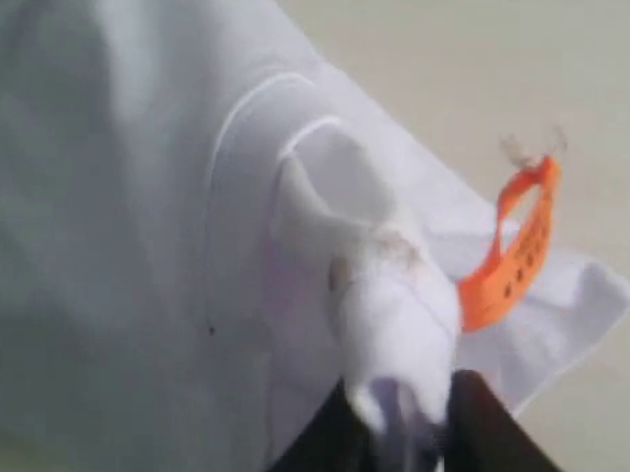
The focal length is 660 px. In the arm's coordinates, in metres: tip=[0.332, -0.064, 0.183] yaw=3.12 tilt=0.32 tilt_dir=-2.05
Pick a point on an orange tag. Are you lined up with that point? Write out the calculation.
Orange tag: pixel (520, 244)
Where the gripper would land: (406, 413)
Offset right in the image: about 0.089 m
Offset up in the image: about 0.015 m
Image right, in the arm's axes = (cos(yaw), sin(yaw)) = (cos(3.12), sin(3.12)) = (-1.000, 0.022)
Image up, in the arm's axes = (-sin(yaw), cos(yaw)) = (-0.022, -1.000)
Move = offset right * image right + offset up * image up = 0.089 * (-1.000, 0.022) + 0.015 * (-0.022, -1.000) = (-0.089, -0.013) m
New position = tip + move = (0.332, -0.064) + (-0.089, -0.013) = (0.243, -0.077) m
Length of the move = sqrt((-0.089)^2 + (-0.013)^2) = 0.090 m
Lined up (within 0.02 m)? 0.090 >= 0.02, so no
